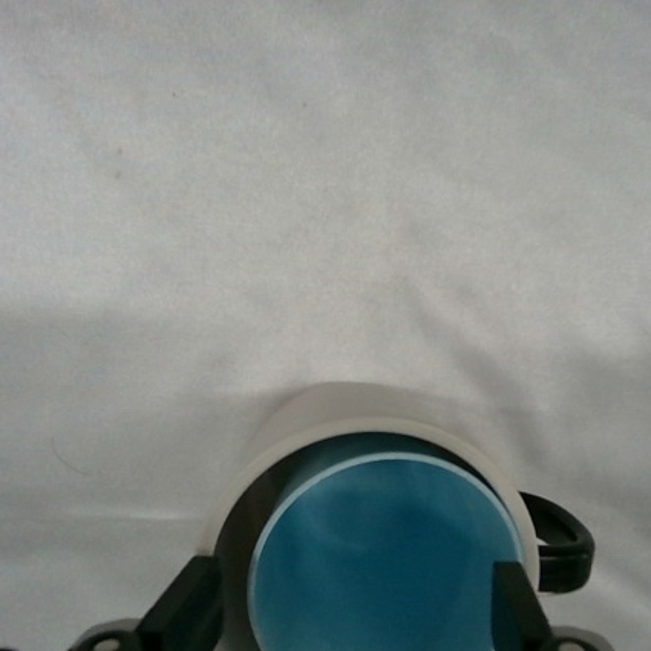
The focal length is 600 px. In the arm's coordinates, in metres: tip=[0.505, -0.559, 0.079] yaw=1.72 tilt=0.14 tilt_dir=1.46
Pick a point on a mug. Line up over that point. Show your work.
Mug: pixel (333, 512)
Going straight down, the gripper lands at: (344, 520)
Gap right in the picture ≈ -0.004 m
Gap up in the picture ≈ 0.003 m
Picture right, in the arm's axes = (cos(yaw), sin(yaw)) = (cos(1.72), sin(1.72)) = (-0.149, 0.989)
Picture up, in the arm's axes = (-sin(yaw), cos(yaw)) = (-0.989, -0.149)
Move = gap right × picture right + gap up × picture up = -0.004 × (-0.149, 0.989) + 0.003 × (-0.989, -0.149) = (-0.002, -0.004) m
Target = tip + move = (0.505, -0.559) + (-0.002, -0.004) = (0.503, -0.563) m
Distance to move = √((-0.002)² + (-0.004)²) = 0.004 m
Lined up before moving (within 0.02 m)? 0.004 < 0.02, so yes
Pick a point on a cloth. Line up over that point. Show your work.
Cloth: pixel (584, 222)
Going straight down, the gripper lands at: (344, 520)
Gap right in the picture ≈ 0.102 m
Gap up in the picture ≈ 0.111 m
Picture right, in the arm's axes = (cos(yaw), sin(yaw)) = (cos(1.72), sin(1.72)) = (-0.149, 0.989)
Picture up, in the arm's axes = (-sin(yaw), cos(yaw)) = (-0.989, -0.149)
Move = gap right × picture right + gap up × picture up = 0.102 × (-0.149, 0.989) + 0.111 × (-0.989, -0.149) = (-0.125, 0.084) m
Target = tip + move = (0.505, -0.559) + (-0.125, 0.084) = (0.380, -0.475) m
Distance to move = √((-0.125)² + 0.084²) = 0.151 m
Lined up before moving (within 0.02 m)? 0.151 ≥ 0.02, so no
